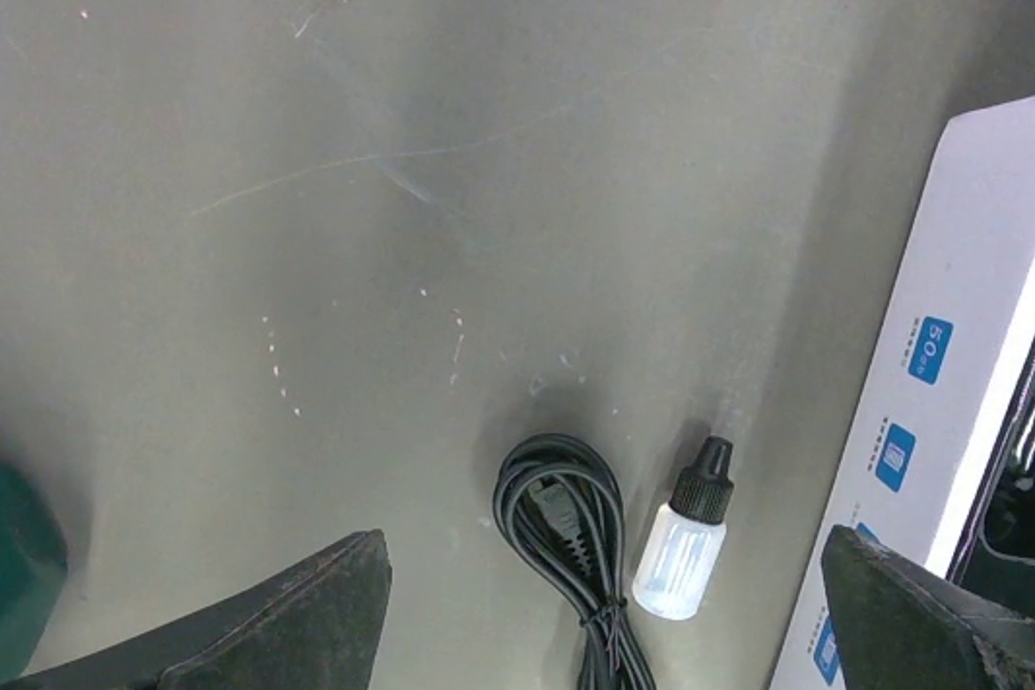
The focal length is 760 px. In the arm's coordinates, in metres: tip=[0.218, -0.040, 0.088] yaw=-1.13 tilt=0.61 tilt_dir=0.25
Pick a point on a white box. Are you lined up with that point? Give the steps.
White box: pixel (958, 374)
Spot straight below the gripper: (576, 461)
Offset right in the picture ≈ 0.087 m
Offset up in the picture ≈ 0.027 m
Picture right, in the arm's axes = (cos(yaw), sin(yaw)) = (cos(-1.13), sin(-1.13)) = (0.427, -0.904)
Picture up, in the arm's axes = (-sin(yaw), cos(yaw)) = (0.904, 0.427)
Move = offset right · picture right + offset up · picture up = 0.087 · (0.427, -0.904) + 0.027 · (0.904, 0.427) = (0.062, -0.067) m
New position = tip + move = (0.218, -0.040) + (0.062, -0.067) = (0.280, -0.107) m
Distance to move = √(0.062² + (-0.067)²) = 0.091 m
Lined up (within 0.02 m)? 0.091 ≥ 0.02, so no
